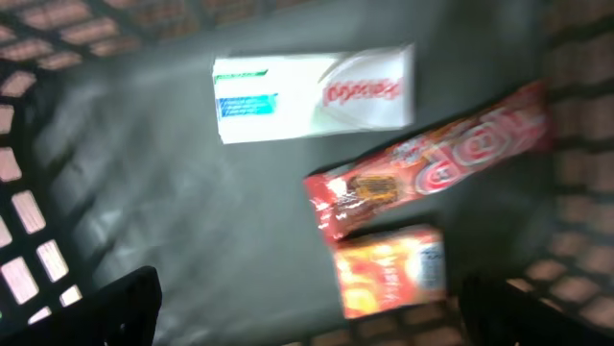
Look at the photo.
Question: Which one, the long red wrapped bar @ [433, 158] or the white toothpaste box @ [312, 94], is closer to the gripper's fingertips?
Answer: The white toothpaste box

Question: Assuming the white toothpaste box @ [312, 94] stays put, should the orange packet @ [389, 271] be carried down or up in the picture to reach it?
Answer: Up

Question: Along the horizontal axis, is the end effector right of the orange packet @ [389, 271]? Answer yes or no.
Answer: No

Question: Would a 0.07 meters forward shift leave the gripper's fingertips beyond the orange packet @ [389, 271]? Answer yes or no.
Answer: No

